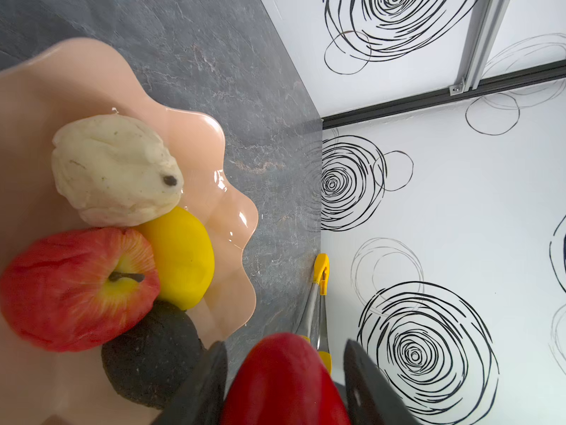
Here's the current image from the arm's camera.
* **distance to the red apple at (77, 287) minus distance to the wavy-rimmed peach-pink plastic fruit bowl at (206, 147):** -10.9 centimetres
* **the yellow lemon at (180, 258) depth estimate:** 18.3 centimetres
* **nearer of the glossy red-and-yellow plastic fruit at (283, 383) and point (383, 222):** the glossy red-and-yellow plastic fruit at (283, 383)
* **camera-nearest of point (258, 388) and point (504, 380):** point (258, 388)
